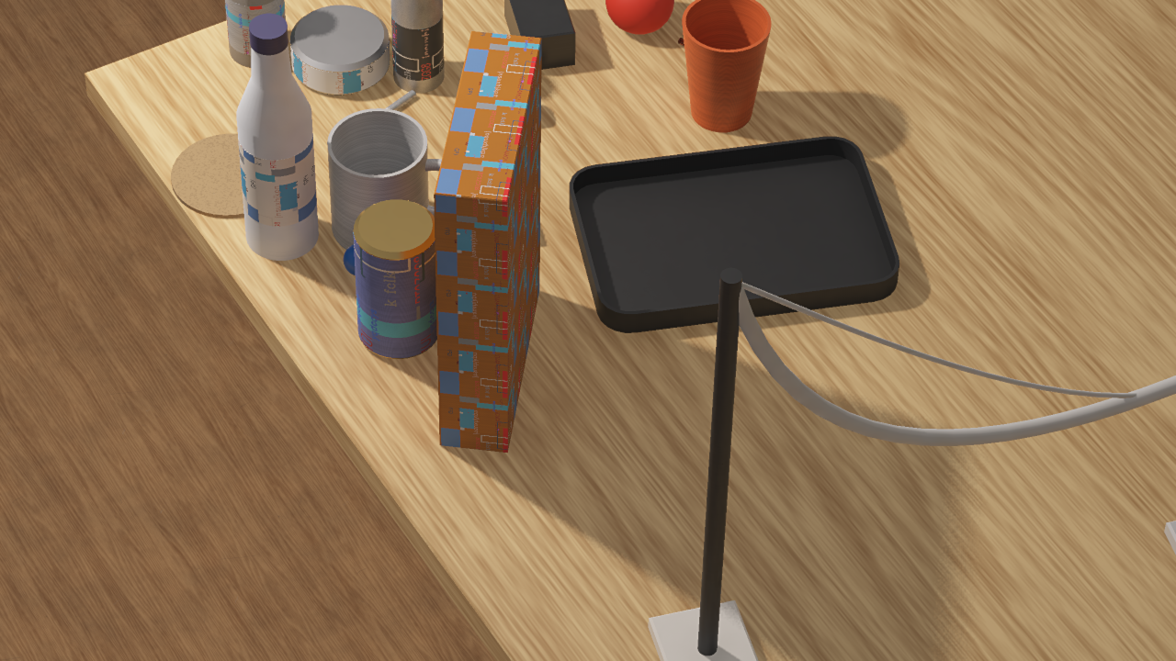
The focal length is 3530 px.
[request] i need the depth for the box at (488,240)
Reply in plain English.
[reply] About 2.6 meters from the camera.
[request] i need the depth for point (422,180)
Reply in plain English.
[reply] About 2.9 meters from the camera.
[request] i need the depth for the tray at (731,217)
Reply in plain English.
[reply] About 2.9 meters from the camera.
